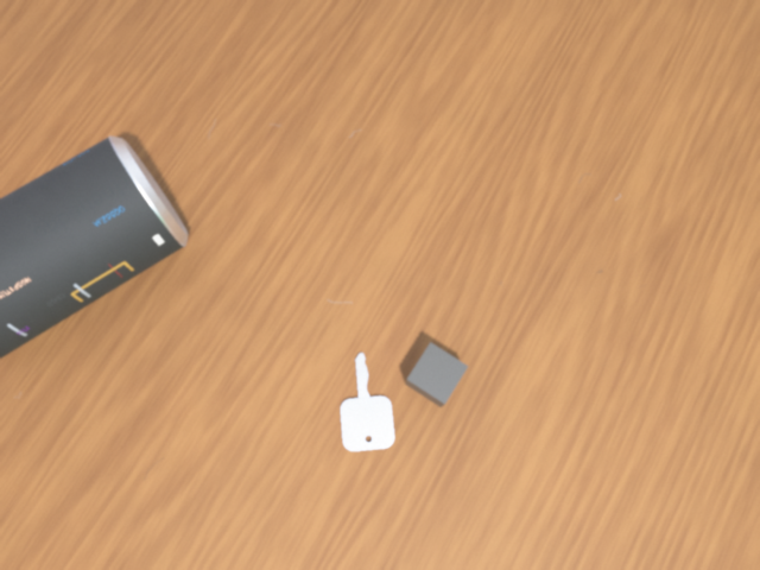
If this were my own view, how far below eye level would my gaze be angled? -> about 75°
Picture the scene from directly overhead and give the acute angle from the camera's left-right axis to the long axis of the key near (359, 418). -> about 85°
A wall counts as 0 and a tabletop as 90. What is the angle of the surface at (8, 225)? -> about 84°
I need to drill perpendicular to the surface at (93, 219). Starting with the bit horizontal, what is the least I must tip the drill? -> about 65°
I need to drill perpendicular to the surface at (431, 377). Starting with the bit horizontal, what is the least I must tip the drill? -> about 90°
